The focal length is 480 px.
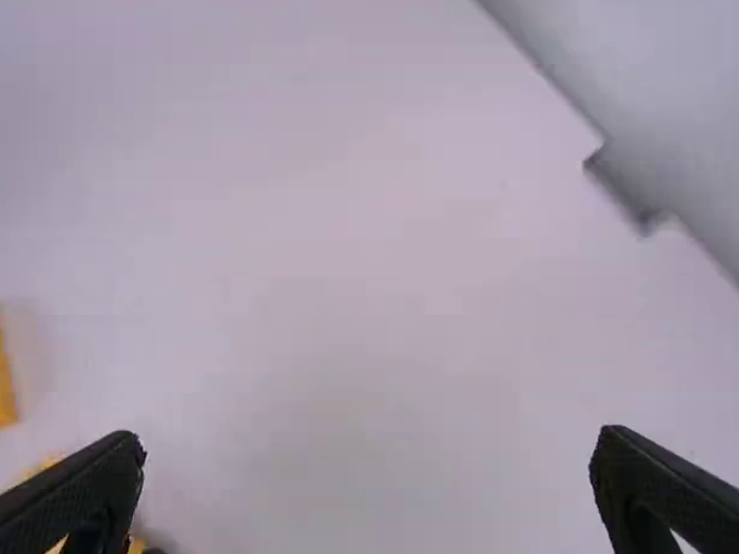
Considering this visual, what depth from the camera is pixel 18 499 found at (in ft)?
0.215

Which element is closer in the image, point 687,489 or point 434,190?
point 687,489

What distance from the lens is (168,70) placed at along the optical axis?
0.287 metres

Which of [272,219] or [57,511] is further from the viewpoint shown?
[272,219]

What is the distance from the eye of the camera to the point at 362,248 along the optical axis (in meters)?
0.276

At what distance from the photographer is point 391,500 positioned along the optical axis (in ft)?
0.786

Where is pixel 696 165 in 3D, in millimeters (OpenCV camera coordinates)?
(219, -75, 316)

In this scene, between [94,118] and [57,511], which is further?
[94,118]

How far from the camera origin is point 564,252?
0.300m

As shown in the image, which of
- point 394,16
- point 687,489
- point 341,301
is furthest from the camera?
point 394,16

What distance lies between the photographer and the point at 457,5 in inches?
13.55

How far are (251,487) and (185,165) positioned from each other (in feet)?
0.586

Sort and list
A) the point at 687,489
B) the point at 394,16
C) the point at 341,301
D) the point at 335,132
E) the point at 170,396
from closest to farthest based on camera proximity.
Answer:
the point at 687,489 < the point at 170,396 < the point at 341,301 < the point at 335,132 < the point at 394,16

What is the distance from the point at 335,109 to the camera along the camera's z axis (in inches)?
11.79

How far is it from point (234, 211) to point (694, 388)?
0.297m

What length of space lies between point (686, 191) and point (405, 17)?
232 mm

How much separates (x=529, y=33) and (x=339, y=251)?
0.235m

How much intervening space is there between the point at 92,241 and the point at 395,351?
17.3cm

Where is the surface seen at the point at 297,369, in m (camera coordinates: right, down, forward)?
(-0.038, 0.049, 0.250)

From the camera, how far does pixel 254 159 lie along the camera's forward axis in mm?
280

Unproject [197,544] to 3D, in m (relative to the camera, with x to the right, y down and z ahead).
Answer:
(-0.081, 0.126, 0.219)

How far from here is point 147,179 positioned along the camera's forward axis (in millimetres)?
265

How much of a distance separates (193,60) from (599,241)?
0.281 m
